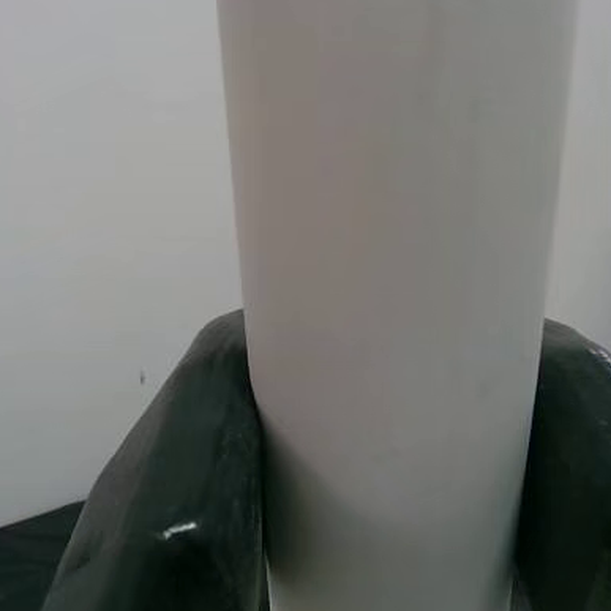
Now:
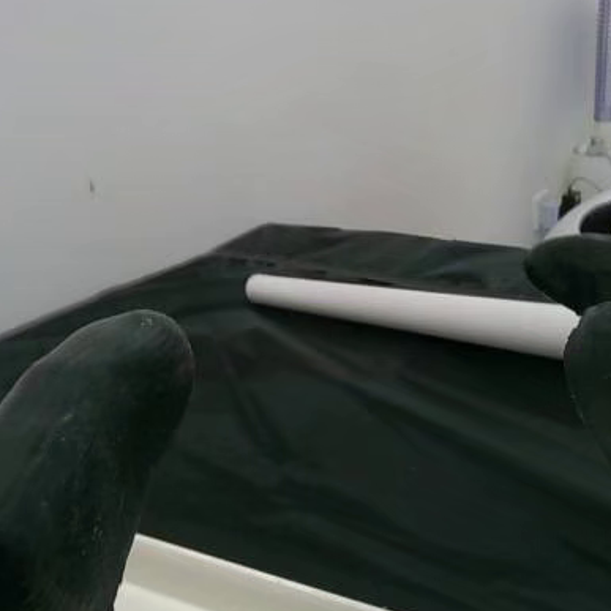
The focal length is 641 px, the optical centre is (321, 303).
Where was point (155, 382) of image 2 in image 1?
on the gripper
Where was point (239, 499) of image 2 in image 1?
out of view
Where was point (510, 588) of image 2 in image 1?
out of view
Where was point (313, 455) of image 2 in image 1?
out of view
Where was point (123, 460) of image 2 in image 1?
on the gripper
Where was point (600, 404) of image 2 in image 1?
on the gripper
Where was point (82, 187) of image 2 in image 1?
[122, 416]
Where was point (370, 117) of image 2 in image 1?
hidden
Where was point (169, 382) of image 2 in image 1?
on the gripper
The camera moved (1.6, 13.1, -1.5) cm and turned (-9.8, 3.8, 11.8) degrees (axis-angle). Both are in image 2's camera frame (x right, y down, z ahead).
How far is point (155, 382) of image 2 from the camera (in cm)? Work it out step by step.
In image 1: it moves with the camera, so can't triangulate
Estimated depth ≈ 8.3 cm
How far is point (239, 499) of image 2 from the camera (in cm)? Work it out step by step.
In image 1: out of view, so can't triangulate
Estimated depth ≈ 30.2 cm
